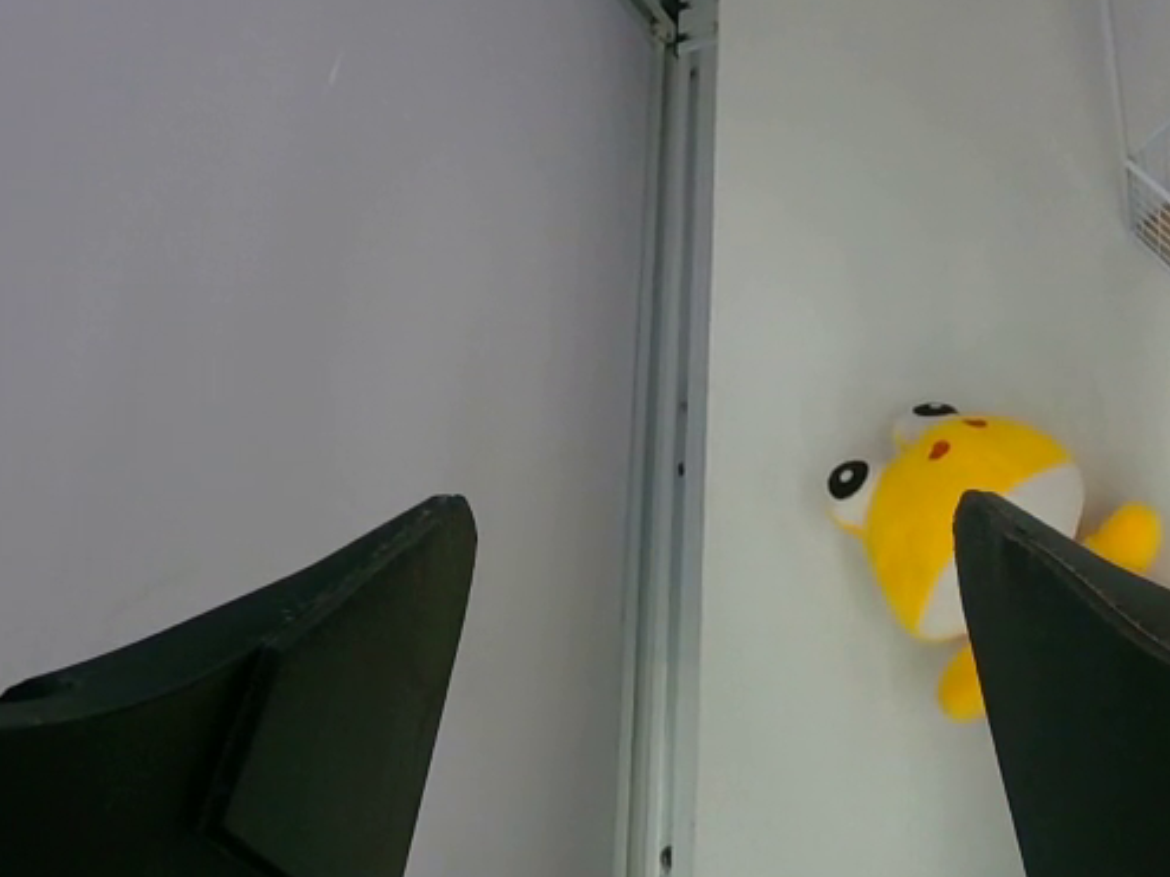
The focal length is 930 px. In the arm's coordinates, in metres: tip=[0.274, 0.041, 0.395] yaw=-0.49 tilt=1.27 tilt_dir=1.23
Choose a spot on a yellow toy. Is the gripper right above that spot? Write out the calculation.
Yellow toy: at (894, 504)
Spot straight below the gripper: (1033, 675)
Gap right in the image ≈ -0.045 m
Gap up in the image ≈ 0.076 m
Image right, in the arm's axes = (cos(yaw), sin(yaw)) = (cos(-0.49), sin(-0.49)) = (0.882, -0.471)
Image up, in the arm's axes = (-sin(yaw), cos(yaw)) = (0.471, 0.882)
Move = gap right × image right + gap up × image up = -0.045 × (0.882, -0.471) + 0.076 × (0.471, 0.882) = (-0.004, 0.088) m
New position = tip + move = (0.274, 0.041) + (-0.004, 0.088) = (0.270, 0.129) m
Length of the move = √((-0.004)² + 0.088²) = 0.088 m
Lined up (within 0.02 m)? 0.088 ≥ 0.02, so no
